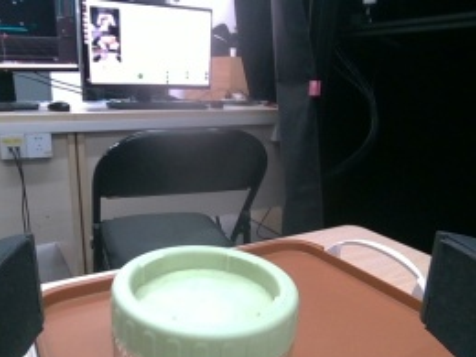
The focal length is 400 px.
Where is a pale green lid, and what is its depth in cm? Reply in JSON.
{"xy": [204, 299], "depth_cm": 17.4}
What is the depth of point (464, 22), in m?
1.051
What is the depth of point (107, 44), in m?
1.643
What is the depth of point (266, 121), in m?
1.768
